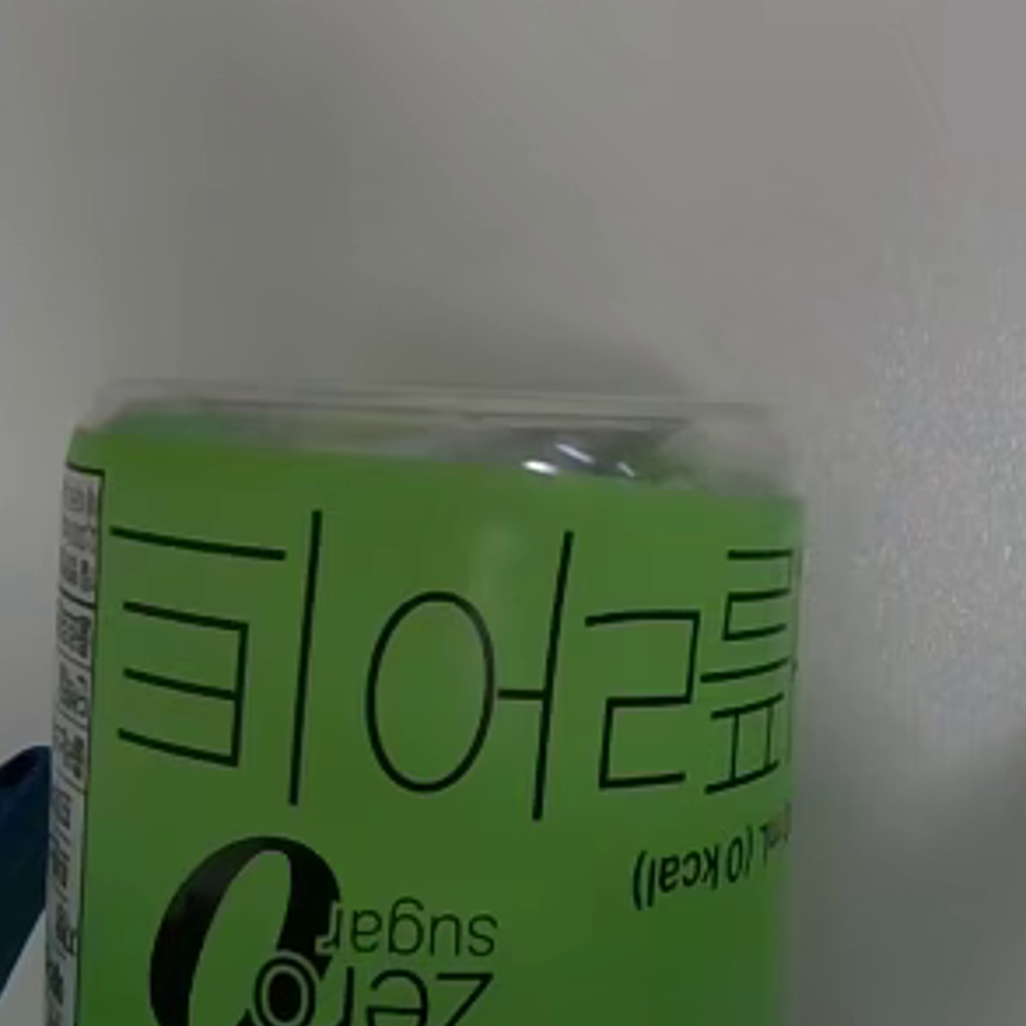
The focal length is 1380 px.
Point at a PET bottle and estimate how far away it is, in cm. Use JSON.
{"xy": [421, 936], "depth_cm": 9.3}
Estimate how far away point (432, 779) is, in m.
0.092
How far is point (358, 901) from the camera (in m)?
0.093
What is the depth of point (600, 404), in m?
0.151
